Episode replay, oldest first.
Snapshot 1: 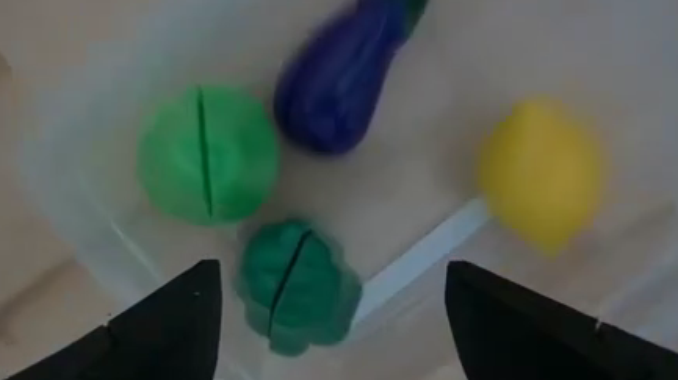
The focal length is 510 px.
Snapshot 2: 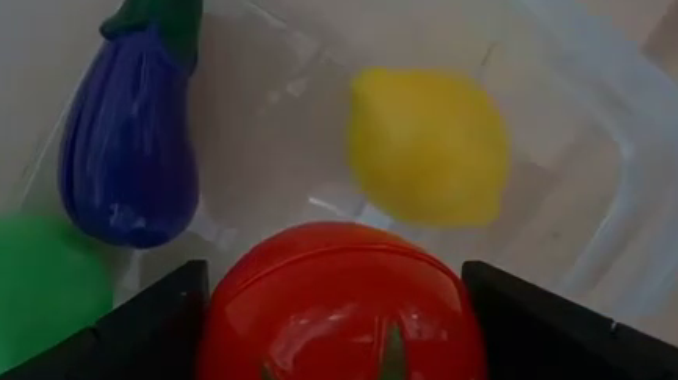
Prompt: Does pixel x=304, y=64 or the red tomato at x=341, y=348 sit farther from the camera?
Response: pixel x=304, y=64

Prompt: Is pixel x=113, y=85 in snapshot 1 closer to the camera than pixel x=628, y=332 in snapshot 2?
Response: no

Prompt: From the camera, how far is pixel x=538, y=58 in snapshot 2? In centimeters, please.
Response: 18.2 cm

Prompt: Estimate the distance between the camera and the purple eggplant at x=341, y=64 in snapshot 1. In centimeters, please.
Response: 17.0 cm

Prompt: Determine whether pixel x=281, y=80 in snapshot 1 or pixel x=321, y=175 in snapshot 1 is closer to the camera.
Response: pixel x=281, y=80 in snapshot 1

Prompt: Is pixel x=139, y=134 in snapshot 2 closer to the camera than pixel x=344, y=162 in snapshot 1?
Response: yes

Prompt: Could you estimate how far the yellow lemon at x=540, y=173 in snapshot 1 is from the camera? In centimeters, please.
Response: 18.4 cm

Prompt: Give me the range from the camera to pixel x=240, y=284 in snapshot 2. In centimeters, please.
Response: 8.1 cm

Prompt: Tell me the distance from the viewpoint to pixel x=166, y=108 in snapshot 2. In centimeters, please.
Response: 12.3 cm

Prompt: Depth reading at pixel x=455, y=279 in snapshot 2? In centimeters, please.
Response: 9.5 cm

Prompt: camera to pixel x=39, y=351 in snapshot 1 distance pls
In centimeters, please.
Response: 20.0 cm

